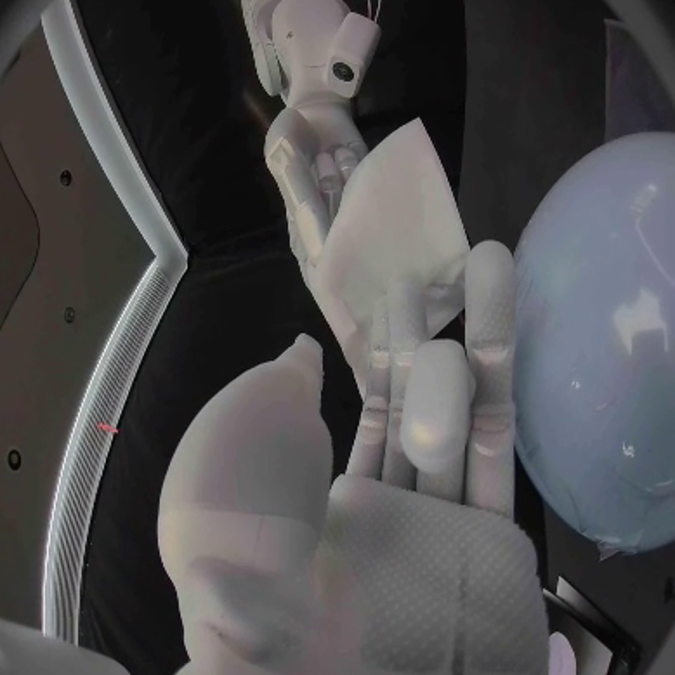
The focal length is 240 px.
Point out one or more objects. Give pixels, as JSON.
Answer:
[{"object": "flat pale sheet", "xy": [393, 236]}, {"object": "balloon", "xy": [627, 334]}]

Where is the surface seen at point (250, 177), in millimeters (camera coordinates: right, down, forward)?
(-433, -659, 1063)

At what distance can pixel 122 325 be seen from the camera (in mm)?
961

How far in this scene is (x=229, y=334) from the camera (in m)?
1.022

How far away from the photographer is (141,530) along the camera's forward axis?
25.76 inches

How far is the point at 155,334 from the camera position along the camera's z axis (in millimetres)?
1168

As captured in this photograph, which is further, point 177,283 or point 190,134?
point 177,283

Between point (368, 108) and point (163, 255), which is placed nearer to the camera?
point (368, 108)

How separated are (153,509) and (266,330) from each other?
0.806 meters

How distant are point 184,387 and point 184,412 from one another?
0.103 metres

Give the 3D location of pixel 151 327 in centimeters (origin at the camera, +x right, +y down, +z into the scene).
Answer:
(-110.4, -7.6, 114.9)

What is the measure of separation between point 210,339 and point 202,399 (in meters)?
0.255

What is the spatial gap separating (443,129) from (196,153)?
1.162 m

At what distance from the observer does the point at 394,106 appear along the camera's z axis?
81.8cm

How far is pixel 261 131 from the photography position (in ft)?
2.948

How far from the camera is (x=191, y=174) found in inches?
40.59

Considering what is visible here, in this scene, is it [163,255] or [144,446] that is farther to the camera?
[163,255]

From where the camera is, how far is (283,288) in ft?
3.493
